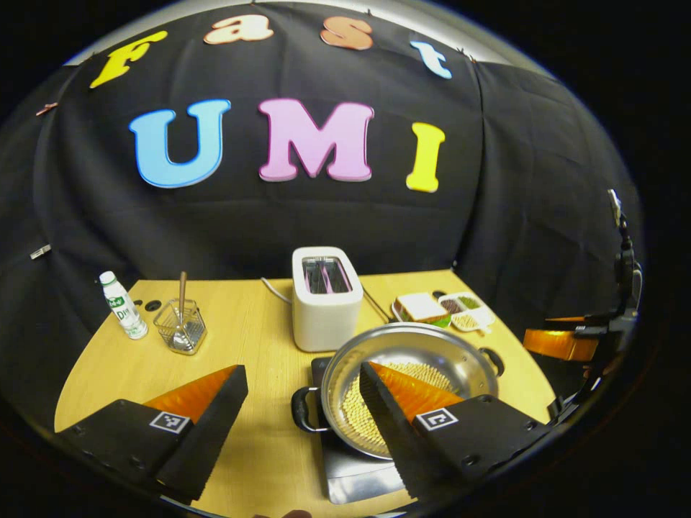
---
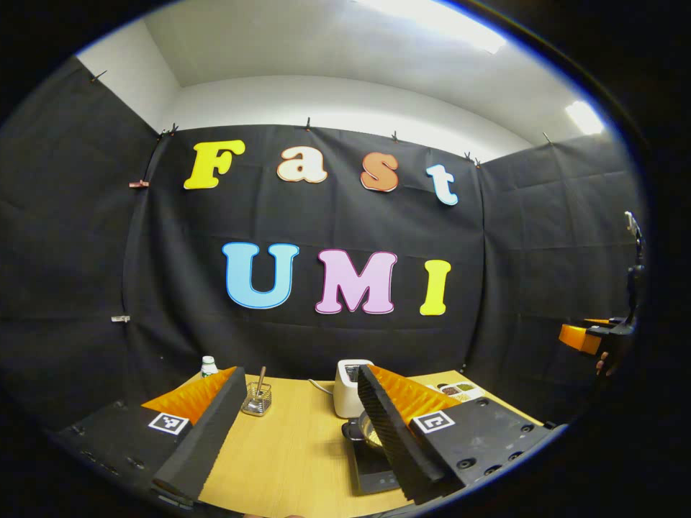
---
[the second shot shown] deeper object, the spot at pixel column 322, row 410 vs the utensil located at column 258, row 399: the spot at pixel column 322, row 410
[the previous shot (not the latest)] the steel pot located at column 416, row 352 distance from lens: 0.364 m
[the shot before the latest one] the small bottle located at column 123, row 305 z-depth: 0.326 m
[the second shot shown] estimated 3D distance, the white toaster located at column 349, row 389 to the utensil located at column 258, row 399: 0.273 m
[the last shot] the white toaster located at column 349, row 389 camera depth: 0.564 m
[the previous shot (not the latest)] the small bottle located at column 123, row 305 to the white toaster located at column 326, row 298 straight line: 0.457 m
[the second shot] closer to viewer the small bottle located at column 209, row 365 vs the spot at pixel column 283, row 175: the small bottle located at column 209, row 365
